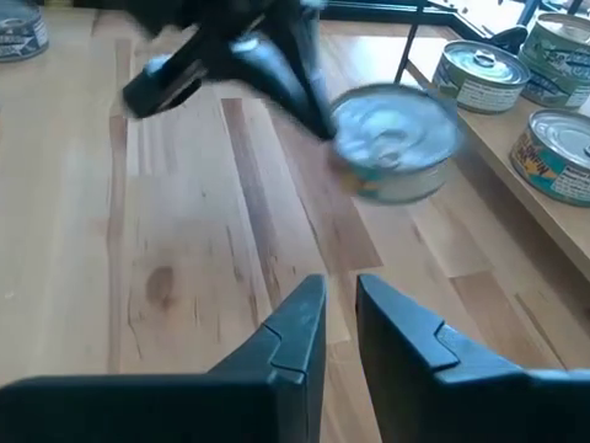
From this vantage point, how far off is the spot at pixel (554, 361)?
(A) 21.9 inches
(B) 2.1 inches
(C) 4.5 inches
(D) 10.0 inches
D

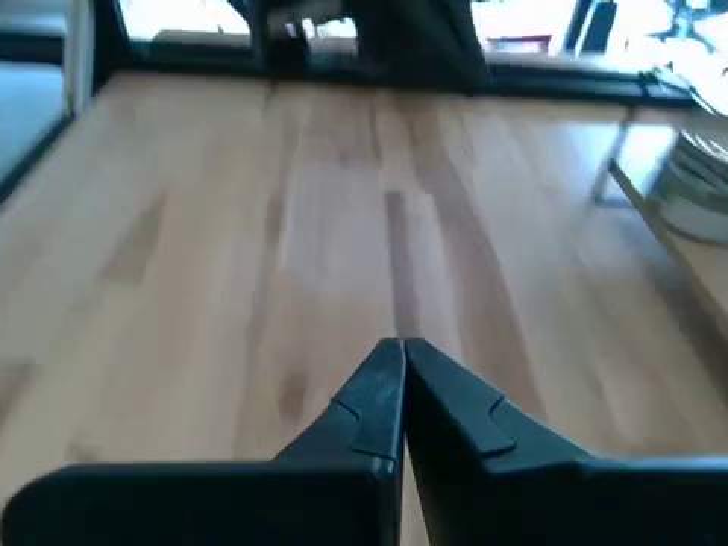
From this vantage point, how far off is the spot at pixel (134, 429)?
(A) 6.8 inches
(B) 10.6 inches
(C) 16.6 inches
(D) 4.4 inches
B

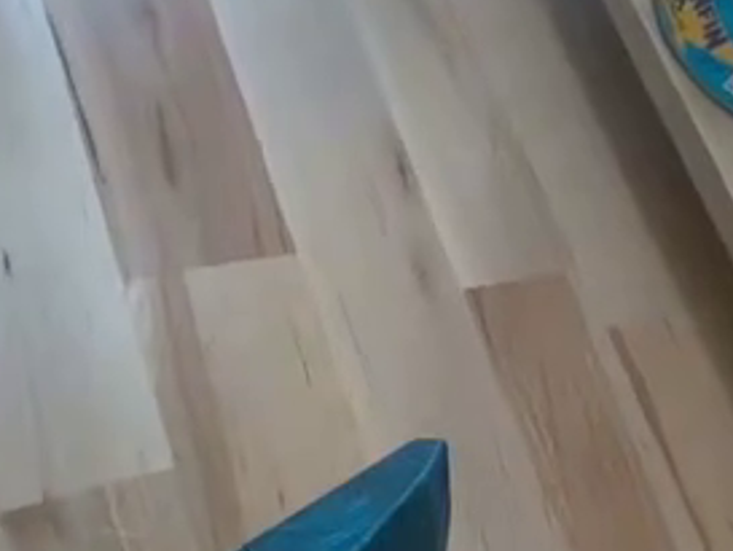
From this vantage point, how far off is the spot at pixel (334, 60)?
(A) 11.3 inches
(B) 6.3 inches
A

